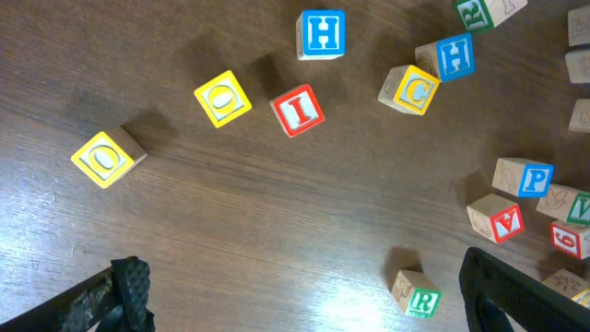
Q: Lateral offset direction of the blue-lettered cube seen at (445, 58) relative to the TCP: left or right?
Options: left | right
A: right
Q: In this image, how far are the gripper's fingertips from the wooden cube seen at (417, 293)?
Options: 114 mm | 225 mm
A: 225 mm
Q: Do the fingers need to come up or go down in the wrist cam's view to aim at the adjacent red-lettered cube seen at (296, 106)?
Options: up | down
A: up
Q: What's the distance to the adjacent red-lettered cube seen at (296, 106) from the camera position?
Options: 106 mm | 219 mm | 51 mm
A: 219 mm
Q: How far is the blue-lettered cube seen at (445, 58) beyond where the jaws currently end, along the gripper axis?
Options: 484 mm | 289 mm | 172 mm | 811 mm
A: 172 mm
